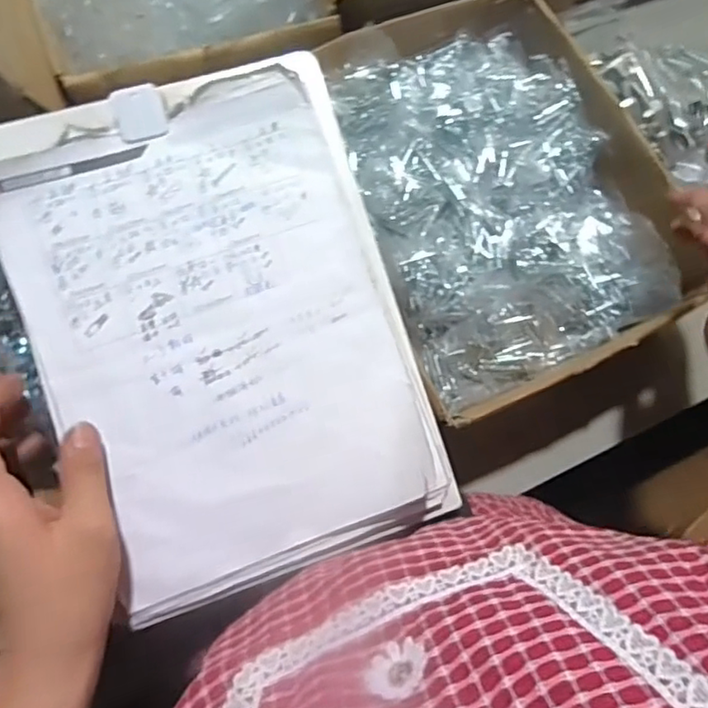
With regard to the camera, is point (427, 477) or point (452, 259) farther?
point (452, 259)

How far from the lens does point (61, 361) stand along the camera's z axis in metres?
0.38

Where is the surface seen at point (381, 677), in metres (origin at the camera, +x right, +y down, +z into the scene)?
(0.012, 0.130, 0.250)

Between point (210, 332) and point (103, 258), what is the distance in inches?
3.19

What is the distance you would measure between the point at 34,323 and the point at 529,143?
39.8cm

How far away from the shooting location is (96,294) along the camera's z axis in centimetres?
37.9

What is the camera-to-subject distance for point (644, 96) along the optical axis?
54.7 centimetres

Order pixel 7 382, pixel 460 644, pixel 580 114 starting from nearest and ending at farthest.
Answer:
pixel 460 644
pixel 7 382
pixel 580 114

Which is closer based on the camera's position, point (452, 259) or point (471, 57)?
point (452, 259)

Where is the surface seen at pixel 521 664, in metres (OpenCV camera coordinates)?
(0.063, 0.116, 0.229)

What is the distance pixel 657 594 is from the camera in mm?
237

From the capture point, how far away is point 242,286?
1.267ft

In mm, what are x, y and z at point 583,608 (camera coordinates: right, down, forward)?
(93, 102, 243)

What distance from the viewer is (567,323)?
1.561ft

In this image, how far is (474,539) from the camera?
31.2cm

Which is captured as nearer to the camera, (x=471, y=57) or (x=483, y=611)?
(x=483, y=611)

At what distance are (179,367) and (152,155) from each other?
0.14 metres

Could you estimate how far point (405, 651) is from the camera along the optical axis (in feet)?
0.84

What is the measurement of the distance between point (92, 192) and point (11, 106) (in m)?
0.11

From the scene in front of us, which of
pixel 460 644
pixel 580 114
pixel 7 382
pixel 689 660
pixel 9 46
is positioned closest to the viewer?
pixel 689 660

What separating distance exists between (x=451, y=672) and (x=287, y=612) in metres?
0.09

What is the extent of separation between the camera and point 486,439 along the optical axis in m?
0.62

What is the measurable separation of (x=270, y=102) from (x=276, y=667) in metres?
0.32
